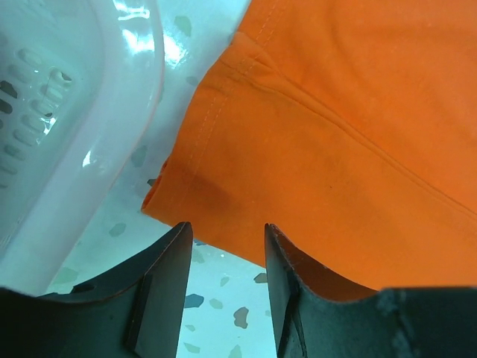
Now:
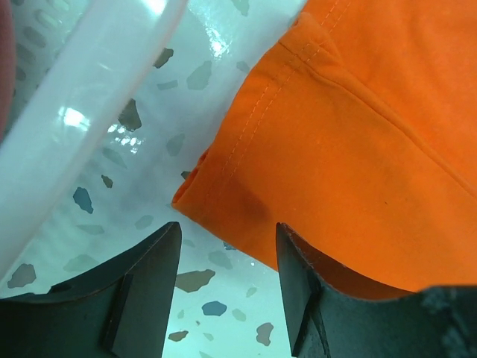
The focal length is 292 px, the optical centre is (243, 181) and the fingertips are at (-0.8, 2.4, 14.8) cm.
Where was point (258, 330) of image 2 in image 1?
[235, 314]
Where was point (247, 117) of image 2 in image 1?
[200, 126]
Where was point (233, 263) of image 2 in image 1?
[205, 257]
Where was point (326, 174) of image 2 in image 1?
[277, 168]
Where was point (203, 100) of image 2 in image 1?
[159, 114]
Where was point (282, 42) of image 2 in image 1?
[222, 60]
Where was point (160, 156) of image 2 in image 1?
[126, 168]
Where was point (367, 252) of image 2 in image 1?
[320, 232]
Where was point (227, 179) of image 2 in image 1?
[189, 182]
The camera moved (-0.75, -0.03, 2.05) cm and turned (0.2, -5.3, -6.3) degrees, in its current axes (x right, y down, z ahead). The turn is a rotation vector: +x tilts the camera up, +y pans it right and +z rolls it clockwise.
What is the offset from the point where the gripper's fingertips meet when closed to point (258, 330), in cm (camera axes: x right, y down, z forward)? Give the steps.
Same point in image 1: (235, 314)
Lens distortion: small
With the camera's turn undone = (235, 314) rotated by (-0.2, 5.3, 6.3) degrees = (247, 315)
Parallax in y = 315 − 330 = -15 px
Pixels from centre = 315 − 181 = 134 px
Depth = (focal length × move down − pixels from centre × move ahead) / parallax = (292 × (-0.03) − 134 × 2.05) / (-15) = (-8.76 − 274.7) / (-15) = -283.46 / (-15) = 18.9 cm
Right of the camera = (x − centre x) × depth / focal length = (258 − 243) × 18.9 / 292 = 1.0 cm
Down from the camera = (y − centre y) × depth / focal length = (330 − 181) × 18.9 / 292 = 9.6 cm
From the fingertips = (right, down, depth) − fingertips = (1.0, 9.6, 18.9) − (-0.8, 2.4, 14.8) = (1.8, 7.2, 4.1) cm
Would closing now pinch that exact spot? no
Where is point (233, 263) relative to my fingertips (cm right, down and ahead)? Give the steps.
Same point in image 1: (205, 257)
Lens distortion: small
With the camera's turn undone = (205, 257) rotated by (-0.2, 5.3, 6.3) degrees = (224, 254)
Parallax in x = 224 − 233 = -9 px, too small to triangulate
Depth ≈ 18.0 cm
Right of the camera = (x − centre x) × depth / focal length = (233 − 243) × 18.0 / 292 = -0.6 cm
Down from the camera = (y − centre y) × depth / focal length = (263 − 181) × 18.0 / 292 = 5.1 cm
From the fingertips = (right, down, depth) − fingertips = (-0.6, 5.1, 18.0) − (-0.8, 2.4, 14.8) = (0.2, 2.7, 3.2) cm
Would closing now pinch that exact spot? no
